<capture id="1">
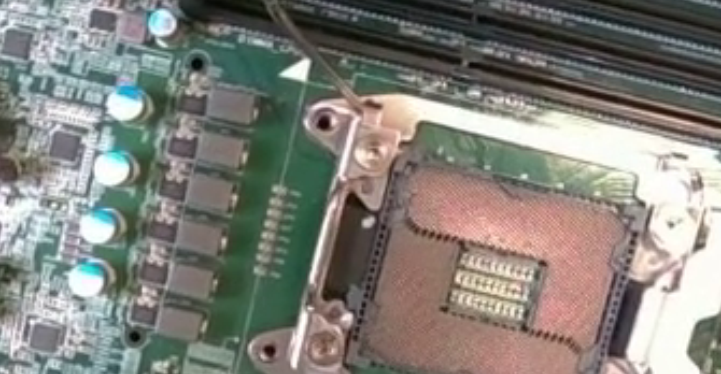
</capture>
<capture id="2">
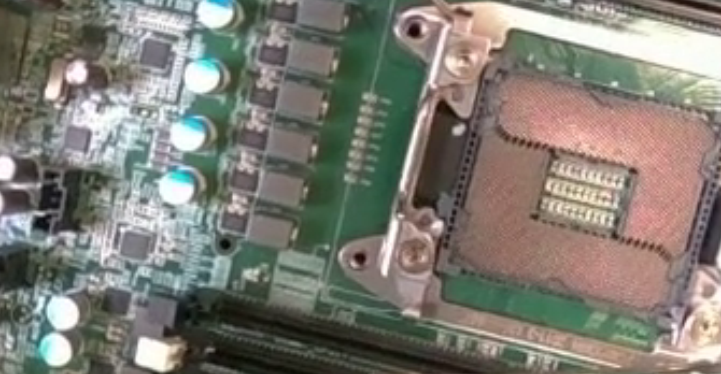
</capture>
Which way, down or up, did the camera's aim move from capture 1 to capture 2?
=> Down.
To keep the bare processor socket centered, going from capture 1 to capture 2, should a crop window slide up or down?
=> Up.
